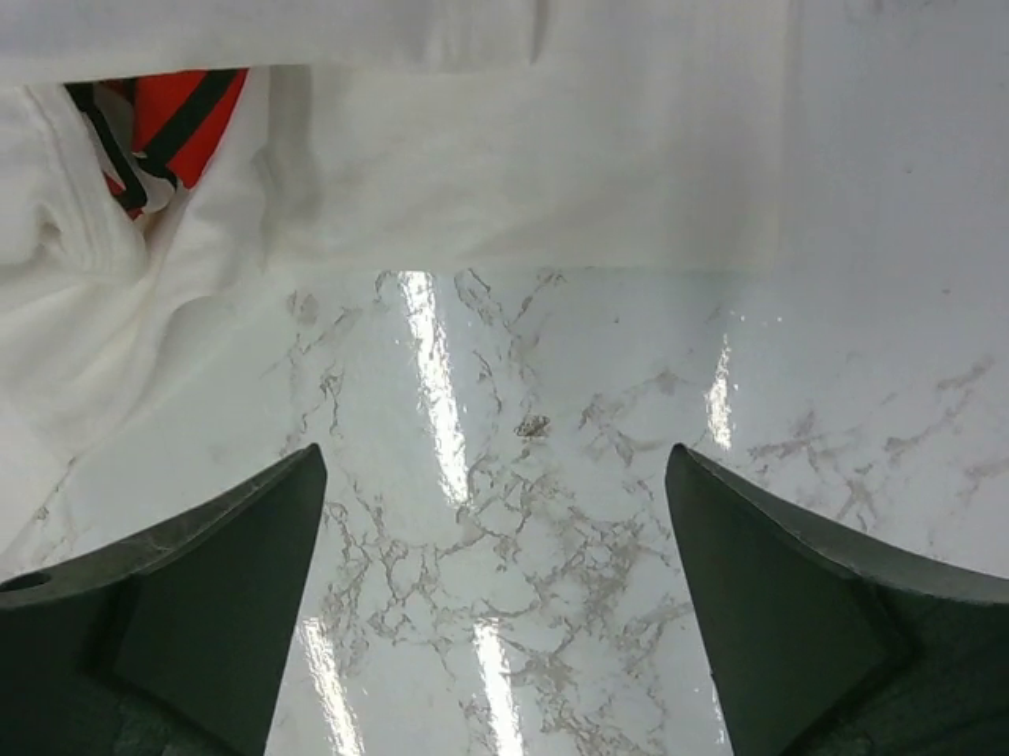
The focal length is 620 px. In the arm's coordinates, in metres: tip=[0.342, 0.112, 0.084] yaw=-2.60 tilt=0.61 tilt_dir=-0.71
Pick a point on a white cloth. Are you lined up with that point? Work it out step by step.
White cloth: pixel (54, 40)
Going straight down, the gripper lands at: (541, 379)
Error right in the image ≈ -0.109 m
Error up in the image ≈ 0.100 m
Image right, in the arm's axes = (cos(yaw), sin(yaw)) = (cos(-2.60), sin(-2.60)) = (-0.857, -0.516)
Image up, in the arm's axes = (-sin(yaw), cos(yaw)) = (0.516, -0.857)
Move = error right · image right + error up · image up = -0.109 · (-0.857, -0.516) + 0.100 · (0.516, -0.857) = (0.145, -0.029) m
New position = tip + move = (0.342, 0.112) + (0.145, -0.029) = (0.487, 0.083) m
Distance to move = √(0.145² + (-0.029)²) = 0.148 m
Lined up (within 0.02 m)? 0.148 ≥ 0.02, so no
